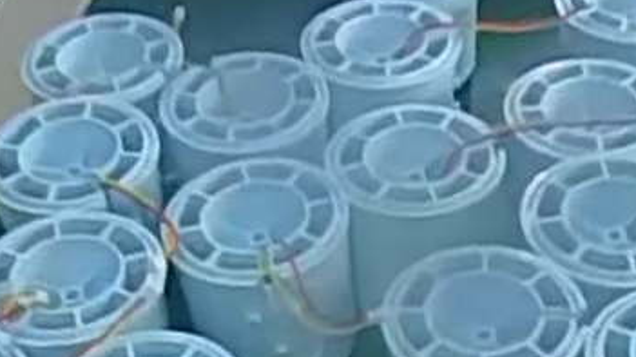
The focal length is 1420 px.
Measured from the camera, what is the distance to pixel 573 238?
413mm

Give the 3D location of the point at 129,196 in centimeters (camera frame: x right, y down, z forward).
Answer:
(-5.7, 0.5, 43.2)

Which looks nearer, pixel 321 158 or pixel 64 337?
pixel 64 337

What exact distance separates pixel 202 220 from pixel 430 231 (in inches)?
2.68

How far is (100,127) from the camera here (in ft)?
1.537

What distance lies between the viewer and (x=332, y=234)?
415mm

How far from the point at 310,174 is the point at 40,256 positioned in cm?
8.4

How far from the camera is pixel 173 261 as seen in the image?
40.7cm

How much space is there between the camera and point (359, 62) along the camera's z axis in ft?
1.578

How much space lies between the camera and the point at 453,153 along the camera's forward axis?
0.442 m

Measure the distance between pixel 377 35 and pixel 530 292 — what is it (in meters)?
0.134

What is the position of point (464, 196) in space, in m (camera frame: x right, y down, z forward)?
(0.044, 0.005, 0.428)

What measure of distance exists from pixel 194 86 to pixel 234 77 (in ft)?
0.045

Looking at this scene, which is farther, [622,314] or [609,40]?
[609,40]

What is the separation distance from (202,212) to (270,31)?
1.032ft

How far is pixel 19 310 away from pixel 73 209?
0.042 m

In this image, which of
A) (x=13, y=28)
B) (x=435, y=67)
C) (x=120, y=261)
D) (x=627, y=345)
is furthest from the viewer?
(x=13, y=28)

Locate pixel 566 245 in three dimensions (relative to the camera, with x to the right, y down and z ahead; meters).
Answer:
(0.072, 0.020, 0.412)

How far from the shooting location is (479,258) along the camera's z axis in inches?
15.81

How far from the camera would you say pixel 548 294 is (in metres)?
0.395

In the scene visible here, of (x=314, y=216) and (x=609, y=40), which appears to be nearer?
(x=314, y=216)

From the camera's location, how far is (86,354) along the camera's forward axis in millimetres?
385

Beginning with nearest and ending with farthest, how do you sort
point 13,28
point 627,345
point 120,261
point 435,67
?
point 627,345, point 120,261, point 435,67, point 13,28
